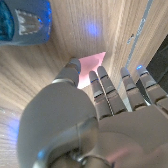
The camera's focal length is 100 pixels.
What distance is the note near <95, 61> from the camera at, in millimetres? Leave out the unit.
189
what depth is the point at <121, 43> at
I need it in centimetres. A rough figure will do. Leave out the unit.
20
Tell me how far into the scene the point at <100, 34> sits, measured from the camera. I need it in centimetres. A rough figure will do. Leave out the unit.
15
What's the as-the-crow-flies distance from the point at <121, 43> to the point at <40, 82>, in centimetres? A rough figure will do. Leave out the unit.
16
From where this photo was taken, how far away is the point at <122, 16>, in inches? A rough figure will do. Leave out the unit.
6
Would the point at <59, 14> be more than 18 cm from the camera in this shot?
No
